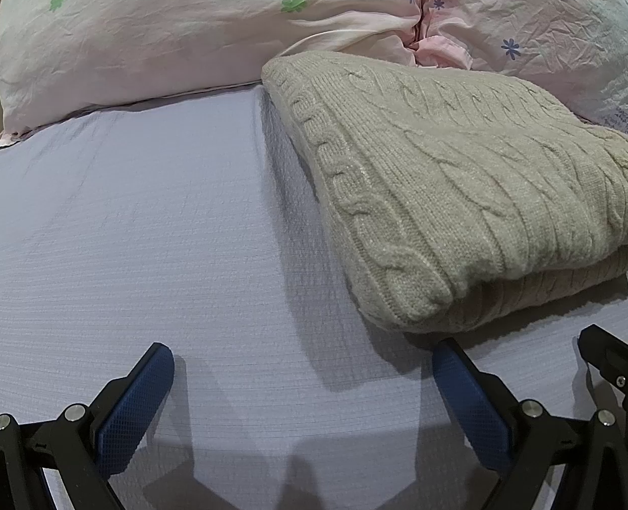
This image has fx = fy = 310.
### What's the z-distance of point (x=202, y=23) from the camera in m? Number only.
0.198

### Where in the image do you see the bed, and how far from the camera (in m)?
(x=103, y=241), 0.153 m

